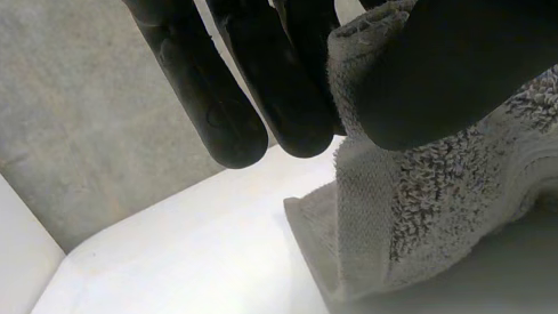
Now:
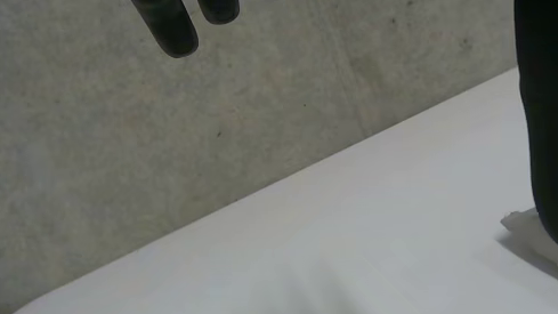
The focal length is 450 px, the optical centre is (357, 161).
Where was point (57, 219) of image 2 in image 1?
[114, 158]
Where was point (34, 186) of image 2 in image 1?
[92, 126]
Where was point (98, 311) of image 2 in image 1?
[156, 241]
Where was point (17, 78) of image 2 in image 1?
[72, 20]
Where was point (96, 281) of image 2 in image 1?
[152, 216]
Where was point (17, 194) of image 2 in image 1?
[77, 133]
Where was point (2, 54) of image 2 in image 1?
out of view
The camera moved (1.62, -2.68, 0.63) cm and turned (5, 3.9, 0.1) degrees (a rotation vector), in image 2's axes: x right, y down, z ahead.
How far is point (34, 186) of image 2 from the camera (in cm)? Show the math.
Same point in image 1: (92, 126)
Lens distortion: small
With the camera's turn undone = (92, 126) rotated by (-5, -3.9, -0.1) degrees = (50, 165)
Disparity in y = 165 - 186 = -21 px
Pixels from centre = 165 - 161 = 4 px
Depth = (focal length × move down - pixels from centre × move ahead) / disparity = (450 × (-2.68) - 4 × 0.63) / (-21) = (-1206 - 2.52) / (-21) = -1208.52 / (-21) = 57.5 cm
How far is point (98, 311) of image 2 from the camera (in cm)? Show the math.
Same point in image 1: (156, 241)
Lens distortion: small
With the camera's turn undone = (156, 241) rotated by (-5, -3.9, -0.1) degrees = (114, 286)
Disparity in y = 286 - 311 = -25 px
Pixels from centre = 286 - 161 = 125 px
Depth = (focal length × move down - pixels from centre × move ahead) / disparity = (450 × (-2.68) - 125 × 0.63) / (-25) = (-1206 - 78.75) / (-25) = -1284.75 / (-25) = 51.4 cm
